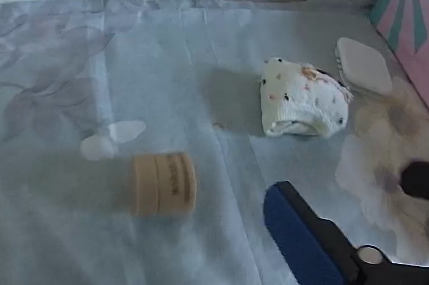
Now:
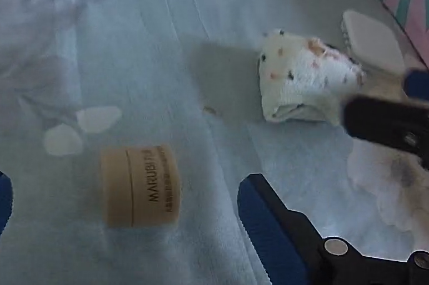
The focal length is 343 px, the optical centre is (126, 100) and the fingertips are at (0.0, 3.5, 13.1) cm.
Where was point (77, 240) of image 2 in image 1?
[111, 228]
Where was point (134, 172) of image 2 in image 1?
[160, 174]
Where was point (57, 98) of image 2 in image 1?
[92, 113]
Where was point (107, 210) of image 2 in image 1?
[138, 203]
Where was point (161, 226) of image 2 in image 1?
[179, 218]
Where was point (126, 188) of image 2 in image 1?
[154, 186]
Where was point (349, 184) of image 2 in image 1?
[337, 188]
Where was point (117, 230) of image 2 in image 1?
[143, 221]
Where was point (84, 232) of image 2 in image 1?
[116, 221]
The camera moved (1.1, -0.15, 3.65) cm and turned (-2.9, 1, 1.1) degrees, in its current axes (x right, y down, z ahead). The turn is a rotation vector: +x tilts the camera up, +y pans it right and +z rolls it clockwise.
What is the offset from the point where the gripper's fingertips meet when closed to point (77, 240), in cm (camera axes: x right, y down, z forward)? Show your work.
Match in image 1: (111, 228)
Lens distortion: noticeable, but triangulation still works here
Without the rotation = (111, 228) rotated by (2.9, -1, -1.1) degrees = (108, 209)
Disparity in x = 108 - 77 = 31 px
Pixels from centre = 108 - 126 = -18 px
Depth = (focal length · move right - pixels from centre · move ahead) / disparity = (343 · 1.1 - (-18) · 3.65) / 31 = (377.3 - (-65.7)) / 31 = 443 / 31 = 14.3 cm
Right of the camera ≈ -2.2 cm
Down from the camera ≈ 6.3 cm
Offset = (right, down, depth) - fingertips = (-2.2, 6.3, 14.3) - (0.0, 3.5, 13.1) = (-2.2, 2.8, 1.2) cm
Would closing now pinch that exact spot? no
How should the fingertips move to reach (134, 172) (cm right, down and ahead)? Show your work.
Match in image 1: (160, 174)
Lens distortion: small
Without the rotation = (160, 174) rotated by (2.9, -1, -1.1) degrees = (155, 155)
Disparity in x = 155 - 134 = 21 px
Pixels from centre = 155 - 126 = 29 px
Depth = (focal length · move right - pixels from centre · move ahead) / disparity = (343 · 1.1 - 29 · 3.65) / 21 = (377.3 - 105.85) / 21 = 271.45 / 21 = 12.9 cm
Right of the camera = (x - centre x) · depth / focal length = (134 - 126) · 12.9 / 343 = 0.3 cm
Down from the camera = (y - centre y) · depth / focal length = (172 - 100) · 12.9 / 343 = 2.7 cm
Offset = (right, down, depth) - fingertips = (0.3, 2.7, 12.9) - (0.0, 3.5, 13.1) = (0.3, -0.8, -0.2) cm
Would closing now pinch that exact spot? yes
